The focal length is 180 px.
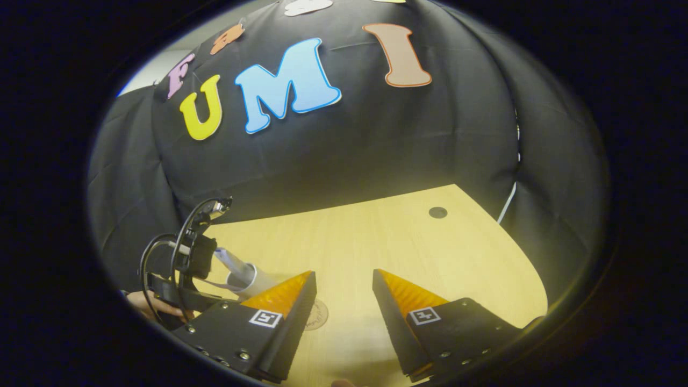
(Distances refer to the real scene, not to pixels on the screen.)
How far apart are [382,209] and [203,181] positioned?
826mm

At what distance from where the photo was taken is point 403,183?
22.46 inches

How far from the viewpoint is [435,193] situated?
546 millimetres

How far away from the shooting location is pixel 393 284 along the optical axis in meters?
0.112

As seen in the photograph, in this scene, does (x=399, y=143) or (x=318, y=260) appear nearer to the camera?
(x=318, y=260)

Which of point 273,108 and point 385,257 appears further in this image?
point 273,108

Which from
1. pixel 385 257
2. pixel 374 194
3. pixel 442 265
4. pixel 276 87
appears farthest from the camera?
pixel 374 194

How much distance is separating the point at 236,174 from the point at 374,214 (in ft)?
1.885

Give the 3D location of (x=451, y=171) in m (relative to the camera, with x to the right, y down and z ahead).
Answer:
(0.380, -0.109, 0.525)

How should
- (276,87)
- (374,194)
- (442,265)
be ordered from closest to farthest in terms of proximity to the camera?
(442,265) → (276,87) → (374,194)

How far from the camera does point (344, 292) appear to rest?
0.306m

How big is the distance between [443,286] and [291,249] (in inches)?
16.12

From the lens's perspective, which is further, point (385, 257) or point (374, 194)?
point (374, 194)

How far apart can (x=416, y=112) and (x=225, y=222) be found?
3.320ft

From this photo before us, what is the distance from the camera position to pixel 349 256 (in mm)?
403

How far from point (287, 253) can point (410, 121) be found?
573 millimetres

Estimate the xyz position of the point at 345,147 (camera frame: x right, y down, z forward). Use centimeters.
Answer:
(0.2, -17.9, 51.0)

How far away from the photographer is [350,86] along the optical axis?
388 mm

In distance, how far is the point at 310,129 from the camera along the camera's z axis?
1.586 ft

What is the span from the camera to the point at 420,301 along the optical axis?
8.4 cm

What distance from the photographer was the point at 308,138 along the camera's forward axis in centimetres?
50.1

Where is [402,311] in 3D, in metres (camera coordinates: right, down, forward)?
(0.034, 0.075, 0.076)

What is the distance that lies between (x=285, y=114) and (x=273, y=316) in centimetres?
56.2
